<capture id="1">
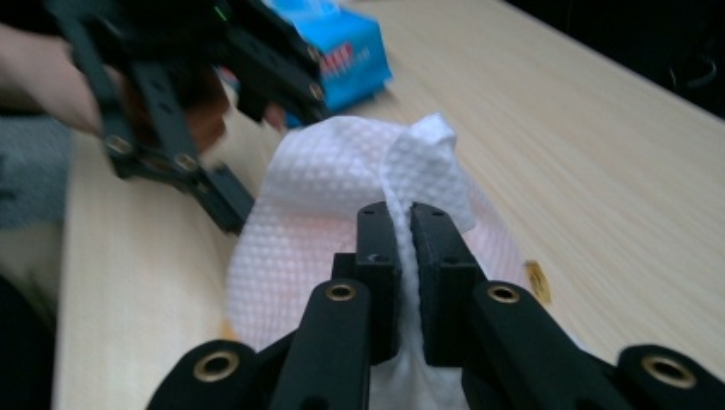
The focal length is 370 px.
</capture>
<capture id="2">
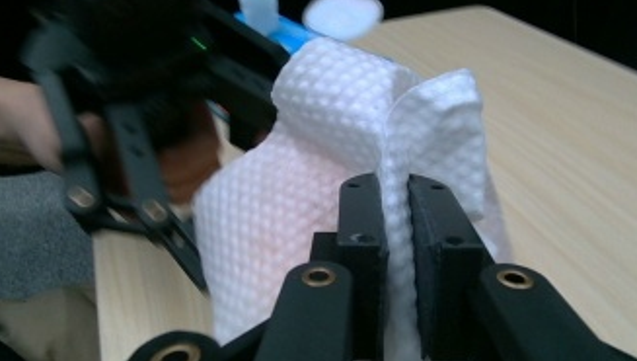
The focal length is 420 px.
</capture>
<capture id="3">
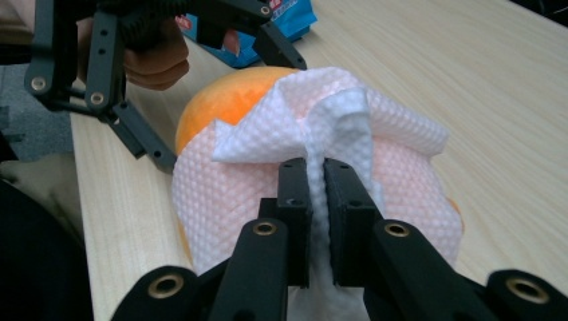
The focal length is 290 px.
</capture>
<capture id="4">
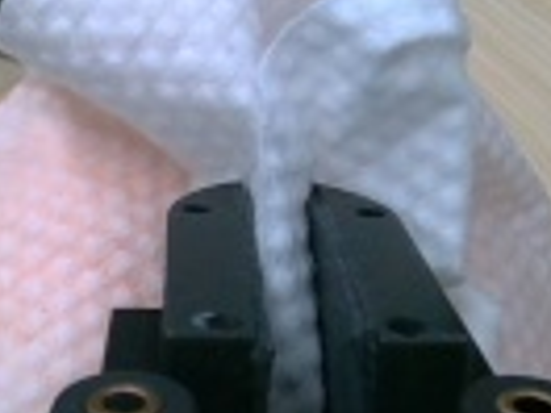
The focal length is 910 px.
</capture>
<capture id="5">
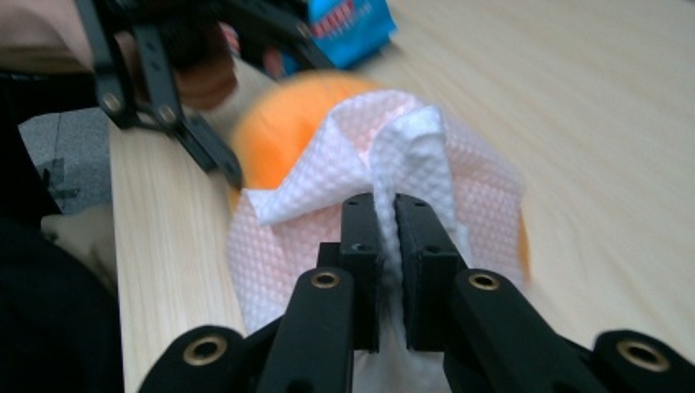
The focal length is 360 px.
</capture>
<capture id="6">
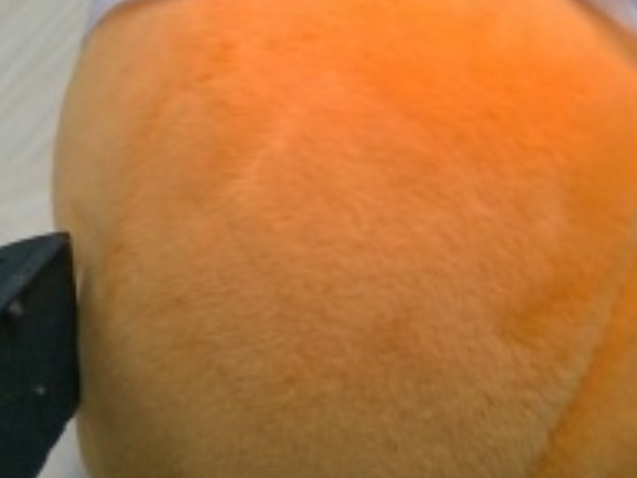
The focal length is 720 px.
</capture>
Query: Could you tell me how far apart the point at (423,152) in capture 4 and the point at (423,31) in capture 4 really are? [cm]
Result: 1.6 cm
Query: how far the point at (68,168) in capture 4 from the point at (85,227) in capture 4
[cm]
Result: 1.1 cm
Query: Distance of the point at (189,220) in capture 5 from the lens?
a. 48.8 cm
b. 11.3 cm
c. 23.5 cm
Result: c.
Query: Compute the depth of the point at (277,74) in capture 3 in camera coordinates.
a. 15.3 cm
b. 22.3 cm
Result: a.
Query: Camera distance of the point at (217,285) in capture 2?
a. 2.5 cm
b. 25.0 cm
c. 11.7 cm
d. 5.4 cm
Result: c.
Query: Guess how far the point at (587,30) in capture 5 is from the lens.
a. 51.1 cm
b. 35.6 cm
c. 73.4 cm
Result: b.
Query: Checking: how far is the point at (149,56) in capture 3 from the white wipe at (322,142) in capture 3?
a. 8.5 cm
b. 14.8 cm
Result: b.
